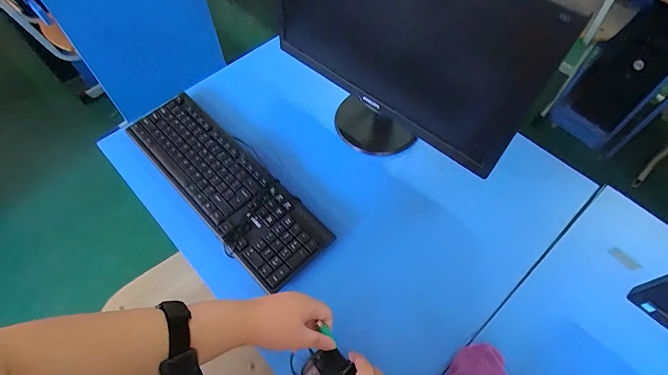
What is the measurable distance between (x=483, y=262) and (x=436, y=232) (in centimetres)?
8.8

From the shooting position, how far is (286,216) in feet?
2.041

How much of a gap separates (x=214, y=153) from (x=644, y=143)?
1.897m

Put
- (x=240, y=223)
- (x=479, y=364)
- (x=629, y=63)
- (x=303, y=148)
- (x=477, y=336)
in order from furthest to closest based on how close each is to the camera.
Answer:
1. (x=629, y=63)
2. (x=303, y=148)
3. (x=240, y=223)
4. (x=477, y=336)
5. (x=479, y=364)

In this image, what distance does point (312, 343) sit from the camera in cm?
46.8

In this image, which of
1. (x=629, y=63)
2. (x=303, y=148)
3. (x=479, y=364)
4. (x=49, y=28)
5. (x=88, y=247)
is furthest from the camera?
(x=88, y=247)

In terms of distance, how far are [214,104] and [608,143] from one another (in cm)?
152.6

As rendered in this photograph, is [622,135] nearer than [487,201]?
No

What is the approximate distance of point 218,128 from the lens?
0.703m

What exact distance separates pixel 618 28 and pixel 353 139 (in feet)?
3.916

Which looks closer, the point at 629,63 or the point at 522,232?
the point at 522,232

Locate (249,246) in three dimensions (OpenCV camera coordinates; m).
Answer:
(-0.131, 0.091, 0.602)

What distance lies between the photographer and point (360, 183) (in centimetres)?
72.1

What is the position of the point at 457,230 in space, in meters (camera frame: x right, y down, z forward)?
(0.212, 0.073, 0.669)

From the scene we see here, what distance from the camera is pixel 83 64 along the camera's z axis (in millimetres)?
1426

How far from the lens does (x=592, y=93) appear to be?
4.901 feet

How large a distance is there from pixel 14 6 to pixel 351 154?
1.150 meters

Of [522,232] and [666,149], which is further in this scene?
[666,149]

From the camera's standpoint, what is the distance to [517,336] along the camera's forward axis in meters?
0.557

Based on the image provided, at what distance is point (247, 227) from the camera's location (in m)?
0.616

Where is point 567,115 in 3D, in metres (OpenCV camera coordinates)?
(0.946, -0.294, 1.582)

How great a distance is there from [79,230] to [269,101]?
1430 mm

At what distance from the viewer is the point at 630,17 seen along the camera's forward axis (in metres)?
1.306
